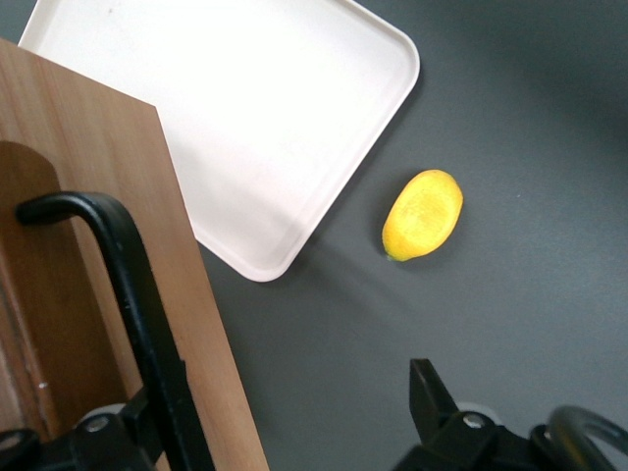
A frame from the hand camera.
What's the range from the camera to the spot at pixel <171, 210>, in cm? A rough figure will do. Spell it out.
Twenty-one centimetres.

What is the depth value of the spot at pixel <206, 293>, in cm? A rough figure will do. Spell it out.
Twenty-two centimetres.

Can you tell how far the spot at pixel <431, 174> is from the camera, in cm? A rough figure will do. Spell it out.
Thirty-three centimetres.

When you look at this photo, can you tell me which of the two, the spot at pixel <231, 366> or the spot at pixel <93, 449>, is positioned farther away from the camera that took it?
The spot at pixel <231, 366>.

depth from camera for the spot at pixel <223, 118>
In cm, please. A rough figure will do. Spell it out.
Thirty-eight centimetres.

